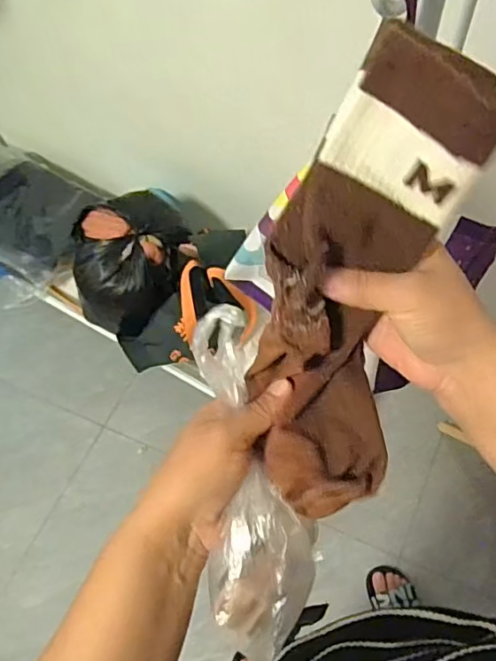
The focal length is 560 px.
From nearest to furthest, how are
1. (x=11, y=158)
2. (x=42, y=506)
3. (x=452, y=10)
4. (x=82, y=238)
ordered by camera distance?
(x=452, y=10)
(x=82, y=238)
(x=42, y=506)
(x=11, y=158)

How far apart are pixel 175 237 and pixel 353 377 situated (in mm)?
973

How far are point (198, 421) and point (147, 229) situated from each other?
92.3 cm

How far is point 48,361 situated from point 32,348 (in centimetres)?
5.2

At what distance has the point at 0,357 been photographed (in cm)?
159.7

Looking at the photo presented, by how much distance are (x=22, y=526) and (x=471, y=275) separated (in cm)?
130.2

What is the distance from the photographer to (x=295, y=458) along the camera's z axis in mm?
333

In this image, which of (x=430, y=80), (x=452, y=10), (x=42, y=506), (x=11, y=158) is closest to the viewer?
(x=430, y=80)

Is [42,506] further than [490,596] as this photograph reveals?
Yes

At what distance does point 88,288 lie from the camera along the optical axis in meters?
1.257

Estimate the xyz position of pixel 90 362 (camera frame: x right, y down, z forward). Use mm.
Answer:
(-410, 89, 1564)

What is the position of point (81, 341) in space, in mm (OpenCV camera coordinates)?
(-436, 32, 1570)

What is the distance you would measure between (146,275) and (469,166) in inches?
40.19

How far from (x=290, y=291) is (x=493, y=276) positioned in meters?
0.914

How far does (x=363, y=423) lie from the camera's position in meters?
0.333

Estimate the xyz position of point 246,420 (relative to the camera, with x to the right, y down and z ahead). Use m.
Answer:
(0.001, 0.056, 0.346)

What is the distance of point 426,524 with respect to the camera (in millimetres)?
1290

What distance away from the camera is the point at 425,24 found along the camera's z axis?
0.438 m

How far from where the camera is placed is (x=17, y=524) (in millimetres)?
1473

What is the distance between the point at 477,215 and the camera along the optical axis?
3.408ft

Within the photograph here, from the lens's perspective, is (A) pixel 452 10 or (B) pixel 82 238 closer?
(A) pixel 452 10

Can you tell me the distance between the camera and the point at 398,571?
1.260 metres

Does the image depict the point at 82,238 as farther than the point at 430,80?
Yes
